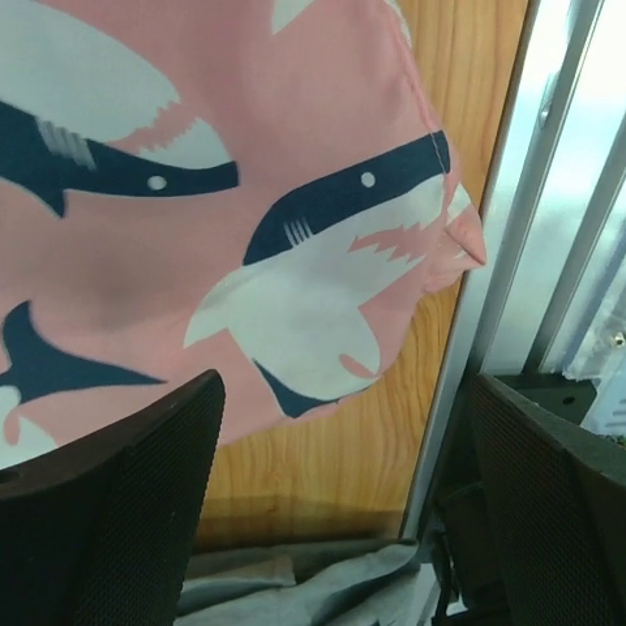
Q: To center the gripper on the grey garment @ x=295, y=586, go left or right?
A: Left
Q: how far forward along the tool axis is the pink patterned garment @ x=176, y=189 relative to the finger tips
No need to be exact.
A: 5 cm
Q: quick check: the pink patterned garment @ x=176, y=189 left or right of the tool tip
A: Left
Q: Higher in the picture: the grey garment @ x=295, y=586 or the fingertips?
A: The fingertips
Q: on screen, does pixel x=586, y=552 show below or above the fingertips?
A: Below
